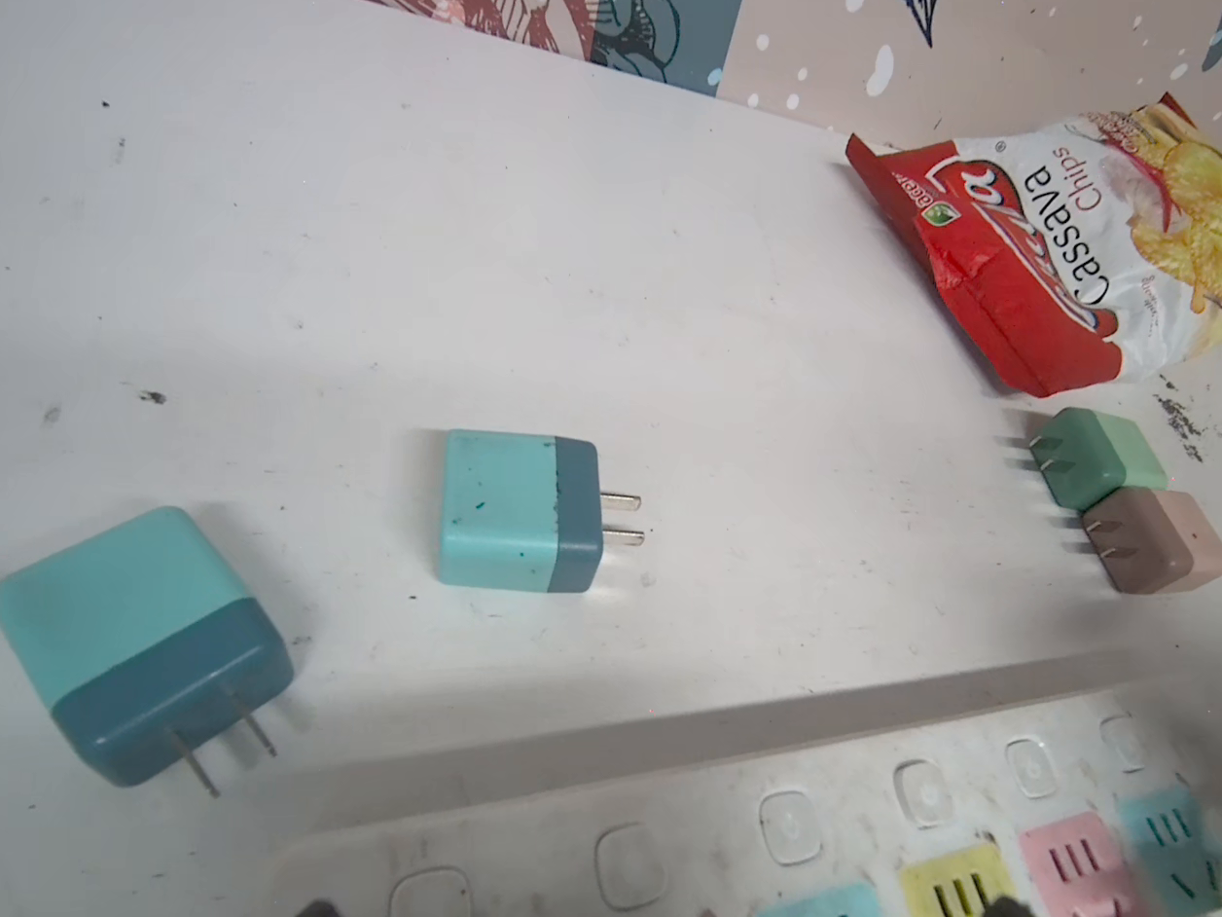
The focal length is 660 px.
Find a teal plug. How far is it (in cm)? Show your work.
Position in the image: (526, 511)
Edges: (537, 591), (549, 436)
Size in the image = √((549 − 537)² + (591 − 436)²) = 155 px
Actual size ≈ 4.4 cm
Distance from the camera = focal length × actual size / size in the image = 660 × 4.4 / 155 = 18.7 cm
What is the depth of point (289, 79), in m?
0.287
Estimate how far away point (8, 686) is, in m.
0.151
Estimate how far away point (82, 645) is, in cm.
13.6
